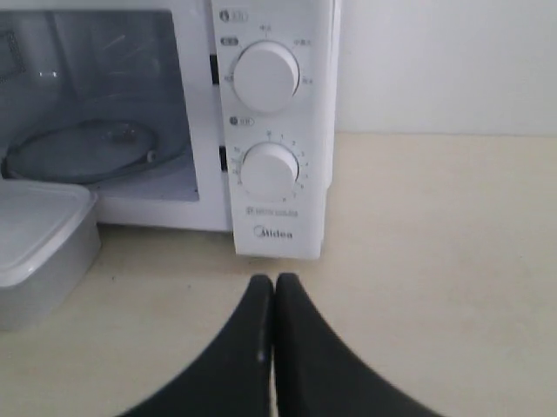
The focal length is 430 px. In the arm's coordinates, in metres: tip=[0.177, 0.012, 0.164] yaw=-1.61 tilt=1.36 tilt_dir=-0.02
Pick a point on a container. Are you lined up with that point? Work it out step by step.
Container: at (38, 247)
Where the gripper would land, going straight down: below the picture
Error right in the picture ≈ -0.196 m
Error up in the picture ≈ 0.185 m
Picture right, in the arm's axes = (cos(yaw), sin(yaw)) = (cos(-1.61), sin(-1.61)) = (-0.039, -0.999)
Picture up, in the arm's axes = (-sin(yaw), cos(yaw)) = (0.999, -0.039)
Move = error right × picture right + error up × picture up = -0.196 × (-0.039, -0.999) + 0.185 × (0.999, -0.039) = (0.192, 0.189) m
Target = tip + move = (0.177, 0.012) + (0.192, 0.189) = (0.369, 0.201) m
Length of the move = √(0.192² + 0.189²) = 0.269 m
Lined up (within 0.02 m)? 0.269 ≥ 0.02, so no
